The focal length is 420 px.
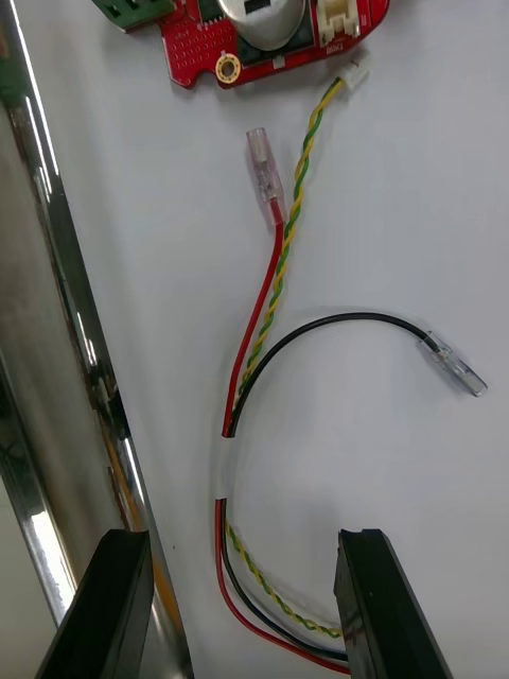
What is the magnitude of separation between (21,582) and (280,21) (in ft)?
0.662

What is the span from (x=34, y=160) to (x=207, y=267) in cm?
5.3

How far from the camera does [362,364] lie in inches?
4.80

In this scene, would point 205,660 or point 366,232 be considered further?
point 205,660

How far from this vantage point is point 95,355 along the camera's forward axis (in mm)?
127

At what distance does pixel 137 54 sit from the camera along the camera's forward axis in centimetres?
10.4

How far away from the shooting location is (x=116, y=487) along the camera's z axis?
0.441 ft

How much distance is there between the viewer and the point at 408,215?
10.9 cm

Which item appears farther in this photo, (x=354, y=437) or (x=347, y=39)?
(x=354, y=437)

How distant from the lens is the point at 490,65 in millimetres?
98

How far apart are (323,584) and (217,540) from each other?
0.135 ft

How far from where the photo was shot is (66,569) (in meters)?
0.116

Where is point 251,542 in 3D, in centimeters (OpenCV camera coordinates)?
(0.2, 7.0, 14.4)

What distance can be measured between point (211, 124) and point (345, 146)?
0.035 metres

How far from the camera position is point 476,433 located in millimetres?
125

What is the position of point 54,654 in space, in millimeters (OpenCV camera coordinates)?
(-32, 53, 70)

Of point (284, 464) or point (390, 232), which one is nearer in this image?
point (390, 232)
